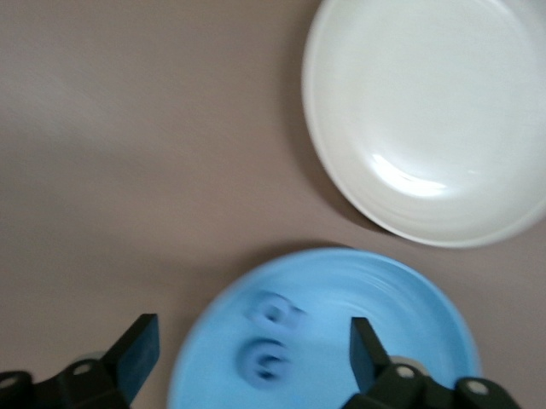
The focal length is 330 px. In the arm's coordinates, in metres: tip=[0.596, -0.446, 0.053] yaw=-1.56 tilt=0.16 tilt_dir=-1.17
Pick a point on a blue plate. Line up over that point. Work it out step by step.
Blue plate: pixel (291, 308)
Spot straight below the gripper: (248, 303)
Error right in the picture ≈ 0.027 m
Error up in the picture ≈ -0.006 m
Picture right, in the arm's axes = (cos(yaw), sin(yaw)) = (cos(-1.56), sin(-1.56)) = (0.011, -1.000)
Picture up, in the arm's axes = (-sin(yaw), cos(yaw)) = (1.000, 0.011)
Move = error right · picture right + error up · picture up = 0.027 · (0.011, -1.000) + (-0.006) · (1.000, 0.011) = (-0.006, -0.027) m
Goal = tip + move = (0.596, -0.446) + (-0.006, -0.027) = (0.590, -0.473) m
Length of the move = √((-0.006)² + (-0.027)²) = 0.028 m
Already lined up (within 0.02 m)? 0.028 ≥ 0.02, so no
